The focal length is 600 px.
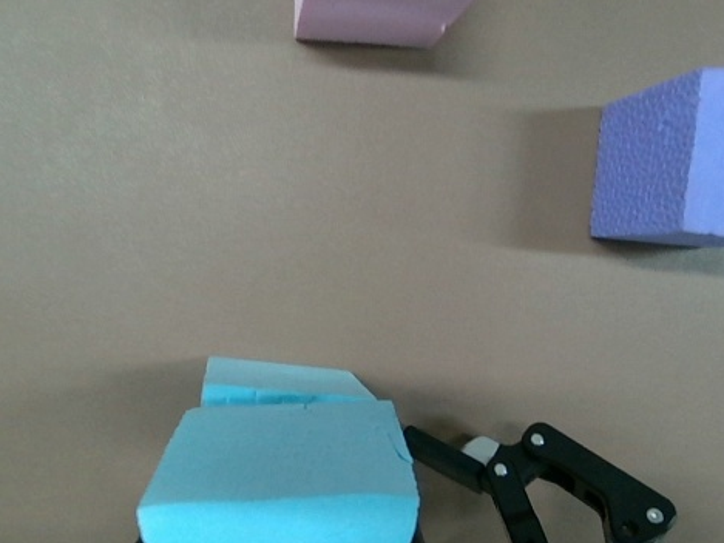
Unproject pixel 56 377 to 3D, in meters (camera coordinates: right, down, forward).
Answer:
(-0.128, 0.044, 0.239)

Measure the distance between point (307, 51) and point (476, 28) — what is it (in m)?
0.07

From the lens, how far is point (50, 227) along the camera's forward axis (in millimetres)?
237

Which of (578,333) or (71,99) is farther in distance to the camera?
(578,333)

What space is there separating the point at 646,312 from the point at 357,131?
0.525ft

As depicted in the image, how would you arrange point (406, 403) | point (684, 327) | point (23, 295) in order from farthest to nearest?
point (684, 327), point (406, 403), point (23, 295)

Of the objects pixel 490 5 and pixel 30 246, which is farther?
pixel 490 5

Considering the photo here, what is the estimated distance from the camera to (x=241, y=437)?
6.32 inches

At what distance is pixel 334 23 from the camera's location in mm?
237

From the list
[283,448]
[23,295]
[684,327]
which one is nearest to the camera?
[283,448]

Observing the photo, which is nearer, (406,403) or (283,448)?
(283,448)

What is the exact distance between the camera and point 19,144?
0.23 m

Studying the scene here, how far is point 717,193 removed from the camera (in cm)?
22.9

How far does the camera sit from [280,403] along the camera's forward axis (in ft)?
0.67

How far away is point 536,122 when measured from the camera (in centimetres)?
27.6

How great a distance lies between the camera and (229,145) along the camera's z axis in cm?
25.0

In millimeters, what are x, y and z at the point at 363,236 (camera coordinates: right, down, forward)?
(0, -15, 262)

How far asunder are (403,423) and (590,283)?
10.8cm

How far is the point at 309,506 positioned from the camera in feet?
0.41

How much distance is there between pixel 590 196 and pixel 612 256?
0.098ft

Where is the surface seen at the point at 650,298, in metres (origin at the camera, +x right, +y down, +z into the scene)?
(0.136, 0.013, 0.290)

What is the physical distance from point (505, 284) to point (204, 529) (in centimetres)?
18.9

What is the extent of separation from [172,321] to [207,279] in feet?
0.08
